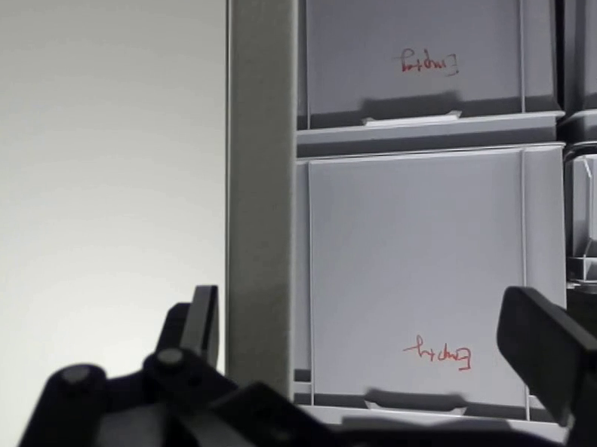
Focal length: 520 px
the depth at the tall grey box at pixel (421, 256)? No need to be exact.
76 centimeters.

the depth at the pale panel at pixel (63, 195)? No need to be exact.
83 centimeters.

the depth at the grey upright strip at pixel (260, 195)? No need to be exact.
13 centimeters.

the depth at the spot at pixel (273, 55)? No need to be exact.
13 centimeters.

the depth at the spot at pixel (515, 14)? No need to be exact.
74 centimeters.

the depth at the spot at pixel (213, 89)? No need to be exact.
78 centimeters.

